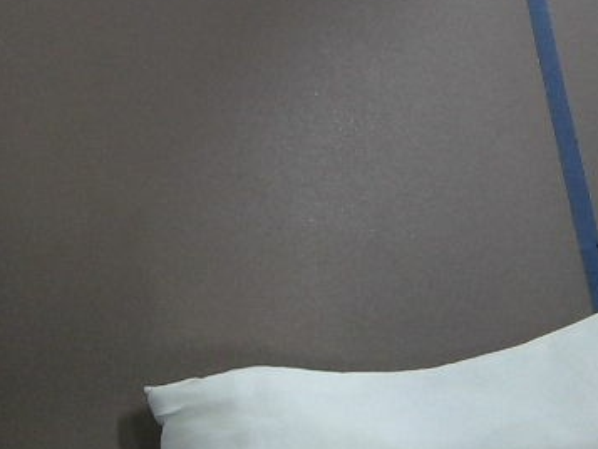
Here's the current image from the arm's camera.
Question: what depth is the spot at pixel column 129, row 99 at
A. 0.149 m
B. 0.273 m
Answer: B

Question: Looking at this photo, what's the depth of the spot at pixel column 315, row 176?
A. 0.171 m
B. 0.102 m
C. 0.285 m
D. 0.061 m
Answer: C

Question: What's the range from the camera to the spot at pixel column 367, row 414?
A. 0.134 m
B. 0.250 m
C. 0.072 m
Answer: B

